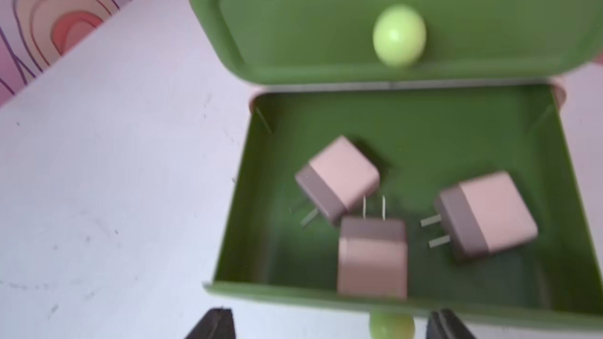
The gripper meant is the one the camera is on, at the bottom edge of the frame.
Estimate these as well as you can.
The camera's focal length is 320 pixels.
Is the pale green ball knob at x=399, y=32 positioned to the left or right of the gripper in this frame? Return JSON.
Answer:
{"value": "right"}
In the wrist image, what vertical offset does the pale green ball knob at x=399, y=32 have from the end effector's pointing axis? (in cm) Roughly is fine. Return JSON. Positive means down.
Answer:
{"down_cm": -7}
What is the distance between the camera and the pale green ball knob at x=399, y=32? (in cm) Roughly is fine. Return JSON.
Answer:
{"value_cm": 13}
